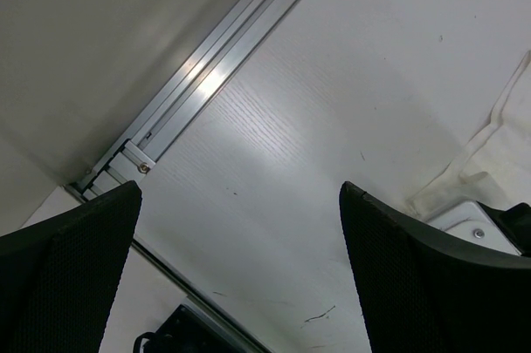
the thin white fabric garment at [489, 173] approach-axis distance ahead of gripper = 15.6 cm
the thin white fabric garment L-R distance from jaws = right 29.2 cm
